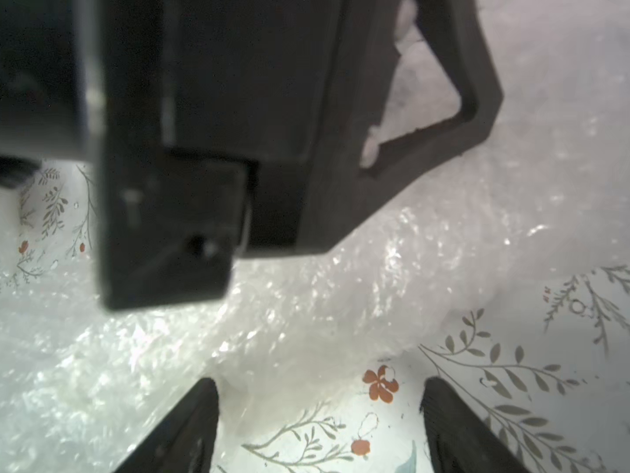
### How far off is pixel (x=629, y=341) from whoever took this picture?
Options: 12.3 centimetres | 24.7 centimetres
12.3 centimetres

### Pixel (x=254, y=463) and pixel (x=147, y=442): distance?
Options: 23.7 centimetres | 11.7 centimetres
11.7 centimetres

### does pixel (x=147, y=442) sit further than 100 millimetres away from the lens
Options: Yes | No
No

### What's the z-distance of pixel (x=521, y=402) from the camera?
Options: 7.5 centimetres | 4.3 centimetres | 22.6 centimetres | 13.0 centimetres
13.0 centimetres

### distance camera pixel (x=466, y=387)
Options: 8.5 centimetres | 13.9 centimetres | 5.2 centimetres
13.9 centimetres

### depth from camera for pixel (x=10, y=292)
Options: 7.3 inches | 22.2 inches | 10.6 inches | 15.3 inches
10.6 inches

